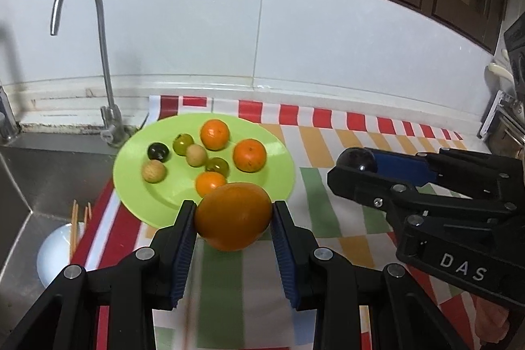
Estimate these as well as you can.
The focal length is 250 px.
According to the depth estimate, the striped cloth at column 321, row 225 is 250mm from the camera.
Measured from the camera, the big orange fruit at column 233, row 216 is 103mm away.
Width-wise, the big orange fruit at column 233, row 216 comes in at 35mm.
